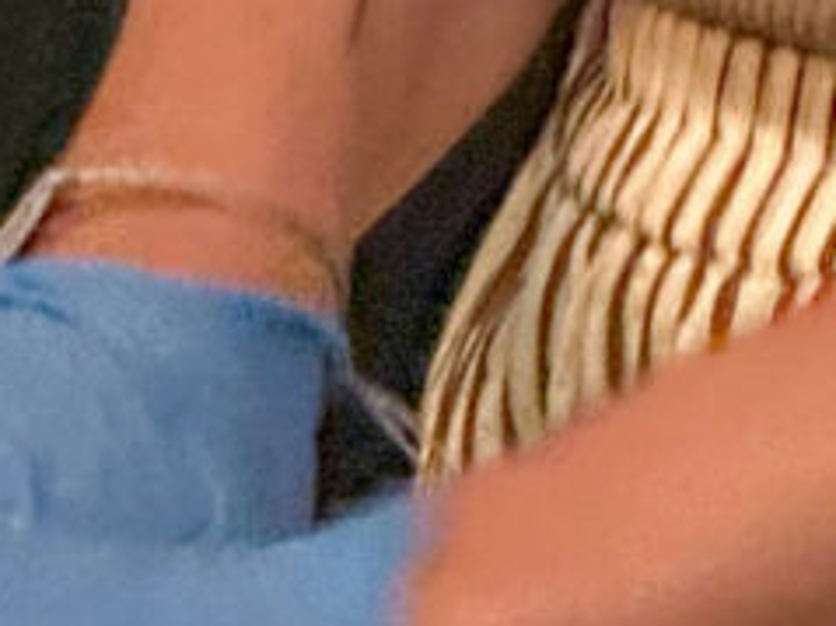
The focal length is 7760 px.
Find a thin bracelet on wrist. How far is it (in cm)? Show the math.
Position in the image: (166, 190)
Edge pixels: (22, 197), (337, 246)
Size in pixels = sqrt((337 - 22)**2 + (246 - 197)**2) = 319 px
Physical size ~ 6.7 cm
Depth = focal length * physical size / size in pixels = 7760 * 6.7 / 319 = 163.0 cm
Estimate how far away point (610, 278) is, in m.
1.61
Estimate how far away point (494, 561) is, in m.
1.39
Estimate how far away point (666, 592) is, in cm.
138.4
